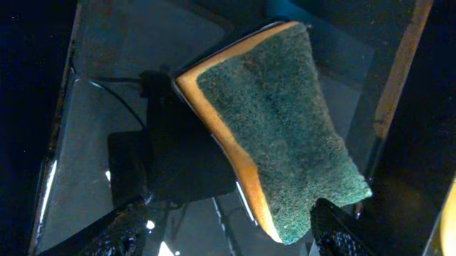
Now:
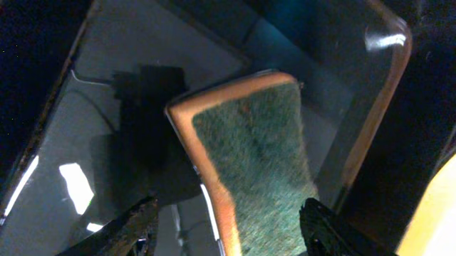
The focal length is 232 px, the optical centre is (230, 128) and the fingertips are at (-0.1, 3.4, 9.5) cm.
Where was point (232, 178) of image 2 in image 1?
[248, 137]
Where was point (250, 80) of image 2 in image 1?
[253, 35]
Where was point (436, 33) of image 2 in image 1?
out of view
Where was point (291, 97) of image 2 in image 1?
[299, 41]
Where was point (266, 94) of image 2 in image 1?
[271, 44]
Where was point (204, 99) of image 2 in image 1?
[208, 60]
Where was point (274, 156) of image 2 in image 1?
[291, 109]
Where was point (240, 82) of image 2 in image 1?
[243, 40]
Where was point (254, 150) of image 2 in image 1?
[268, 106]
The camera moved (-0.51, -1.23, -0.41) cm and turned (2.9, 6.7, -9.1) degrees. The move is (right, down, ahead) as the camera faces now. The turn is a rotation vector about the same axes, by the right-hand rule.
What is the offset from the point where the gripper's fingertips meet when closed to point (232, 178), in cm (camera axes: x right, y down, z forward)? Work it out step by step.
Match in image 1: (248, 137)
Lens distortion: small
With the camera's turn undone = (248, 137) rotated by (-2.9, -6.7, 9.1) degrees = (218, 149)
Disparity in y = 149 - 178 = -29 px
Pixels from centre = 149 - 128 = 21 px
Depth = (focal length * move down - pixels from centre * move ahead) / disparity = (232 * (-1.23) - 21 * (-0.41)) / (-29) = (-285.36 - (-8.61)) / (-29) = -276.75 / (-29) = 9.5 cm
Right of the camera = (x - centre x) * depth / focal length = (232 - 230) * 9.5 / 232 = 0.1 cm
Down from the camera = (y - centre y) * depth / focal length = (178 - 128) * 9.5 / 232 = 2.0 cm
Offset = (right, down, depth) - fingertips = (0.1, 2.0, 9.5) - (-0.1, 3.4, 9.5) = (0.2, -1.4, 0.0) cm
Would closing now pinch that exact spot? maybe
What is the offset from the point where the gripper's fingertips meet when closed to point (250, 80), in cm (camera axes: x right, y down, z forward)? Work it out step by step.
Match in image 1: (253, 35)
Lens distortion: small
With the camera's turn undone = (253, 35) rotated by (-2.9, -6.7, 9.1) degrees = (239, 52)
Disparity in y = 52 - 80 = -28 px
Pixels from centre = 52 - 128 = -76 px
Depth = (focal length * move down - pixels from centre * move ahead) / disparity = (232 * (-1.23) - (-76) * (-0.41)) / (-28) = (-285.36 - 31.16) / (-28) = -316.52 / (-28) = 11.3 cm
Right of the camera = (x - centre x) * depth / focal length = (250 - 230) * 11.3 / 232 = 1.0 cm
Down from the camera = (y - centre y) * depth / focal length = (80 - 128) * 11.3 / 232 = -2.3 cm
Offset = (right, down, depth) - fingertips = (1.0, -2.3, 11.3) - (-0.1, 3.4, 9.5) = (1.1, -5.7, 1.8) cm
Would closing now pinch that exact spot? no
